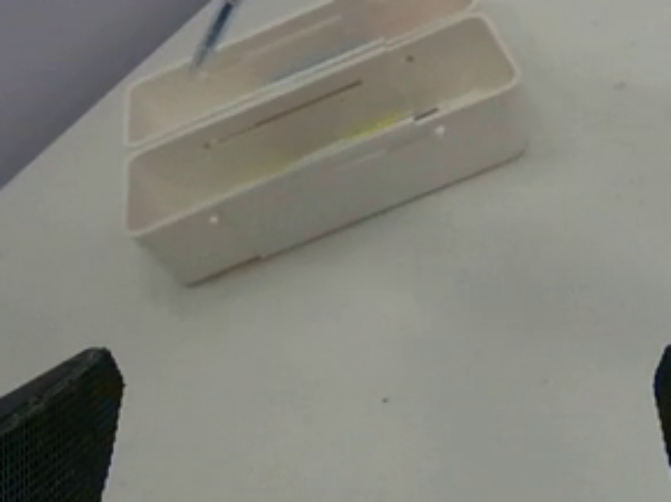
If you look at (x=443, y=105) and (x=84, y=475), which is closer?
(x=84, y=475)

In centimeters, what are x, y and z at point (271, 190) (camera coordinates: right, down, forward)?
(-3.9, -3.8, 57.2)

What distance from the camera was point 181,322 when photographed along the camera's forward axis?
0.603 m

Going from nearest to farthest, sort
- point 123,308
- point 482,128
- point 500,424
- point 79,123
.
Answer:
point 500,424, point 482,128, point 123,308, point 79,123

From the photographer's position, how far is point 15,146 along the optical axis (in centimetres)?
85.9

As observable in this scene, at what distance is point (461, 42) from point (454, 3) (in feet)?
0.243

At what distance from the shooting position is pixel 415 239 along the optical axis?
1.884ft

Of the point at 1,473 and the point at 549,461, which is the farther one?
the point at 549,461

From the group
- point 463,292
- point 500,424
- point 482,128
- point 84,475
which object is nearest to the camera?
point 84,475

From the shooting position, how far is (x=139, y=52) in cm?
92.7

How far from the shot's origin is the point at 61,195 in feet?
2.517

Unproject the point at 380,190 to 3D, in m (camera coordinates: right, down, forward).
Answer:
(0.030, -0.039, 0.588)

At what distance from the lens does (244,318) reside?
0.583 metres

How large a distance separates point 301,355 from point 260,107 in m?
0.188

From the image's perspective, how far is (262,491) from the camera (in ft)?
1.596

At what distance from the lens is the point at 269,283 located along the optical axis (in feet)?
1.958

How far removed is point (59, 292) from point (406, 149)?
0.282 meters

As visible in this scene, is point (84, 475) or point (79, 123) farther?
point (79, 123)

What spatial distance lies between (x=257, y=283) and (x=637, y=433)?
0.270 metres

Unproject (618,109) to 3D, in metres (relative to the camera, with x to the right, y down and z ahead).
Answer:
(0.186, -0.093, 0.586)

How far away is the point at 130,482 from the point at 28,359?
155mm

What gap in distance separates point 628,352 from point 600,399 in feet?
0.101

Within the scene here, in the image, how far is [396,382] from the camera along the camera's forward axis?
0.502m
